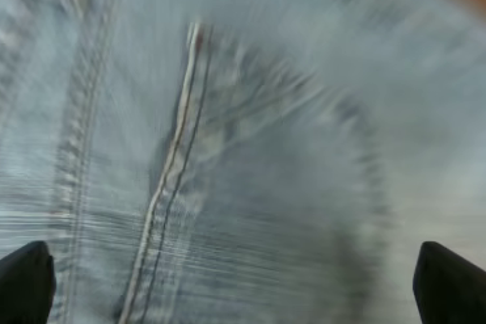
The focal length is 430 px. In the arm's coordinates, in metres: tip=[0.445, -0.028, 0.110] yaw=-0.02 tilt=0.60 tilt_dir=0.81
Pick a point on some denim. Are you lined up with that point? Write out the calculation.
Denim: pixel (177, 89)
Spot straight below the gripper: (139, 183)
Gap right in the picture ≈ 0.020 m
Gap up in the picture ≈ 0.041 m
Picture right, in the arm's axes = (cos(yaw), sin(yaw)) = (cos(-0.02), sin(-0.02)) = (1.000, -0.020)
Picture up, in the arm's axes = (-sin(yaw), cos(yaw)) = (0.020, 1.000)
Move = gap right × picture right + gap up × picture up = 0.020 × (1.000, -0.020) + 0.041 × (0.020, 1.000) = (0.021, 0.041) m
Target = tip + move = (0.445, -0.028) + (0.021, 0.041) = (0.466, 0.013) m
Distance to move = √(0.021² + 0.041²) = 0.046 m
Lined up (within 0.02 m)? 0.046 ≥ 0.02, so no
